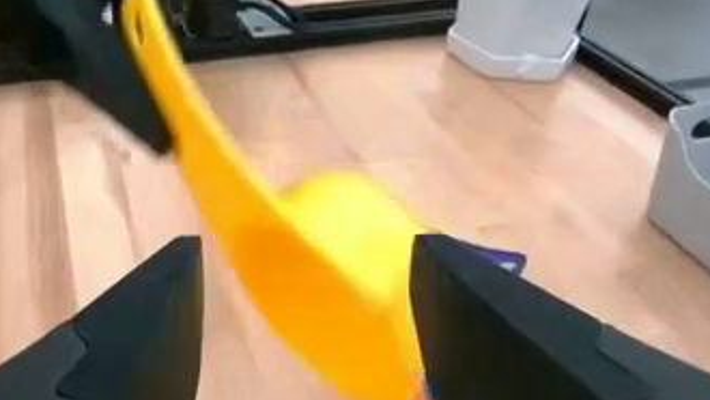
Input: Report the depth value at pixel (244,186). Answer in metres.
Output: 0.173 m
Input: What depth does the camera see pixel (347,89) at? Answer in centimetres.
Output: 66.3 cm
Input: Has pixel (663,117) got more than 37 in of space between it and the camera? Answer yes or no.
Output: no
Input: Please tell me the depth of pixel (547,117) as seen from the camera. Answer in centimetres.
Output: 65.9 cm
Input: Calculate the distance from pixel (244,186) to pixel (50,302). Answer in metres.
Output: 0.294 m
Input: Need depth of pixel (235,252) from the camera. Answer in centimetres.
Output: 18.7 cm
